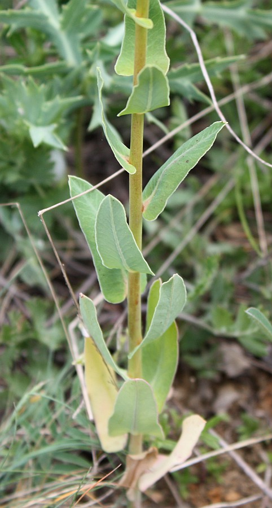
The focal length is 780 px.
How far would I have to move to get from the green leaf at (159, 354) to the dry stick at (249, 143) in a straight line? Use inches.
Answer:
9.6
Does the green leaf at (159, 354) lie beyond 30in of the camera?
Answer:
No
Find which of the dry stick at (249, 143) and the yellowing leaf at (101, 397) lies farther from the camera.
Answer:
dry stick
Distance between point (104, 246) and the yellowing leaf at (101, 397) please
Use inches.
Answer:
3.3
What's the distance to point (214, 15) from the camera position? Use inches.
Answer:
20.0
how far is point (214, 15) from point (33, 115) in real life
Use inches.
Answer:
6.1
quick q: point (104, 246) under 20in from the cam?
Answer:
Yes
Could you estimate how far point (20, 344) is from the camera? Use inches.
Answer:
17.6
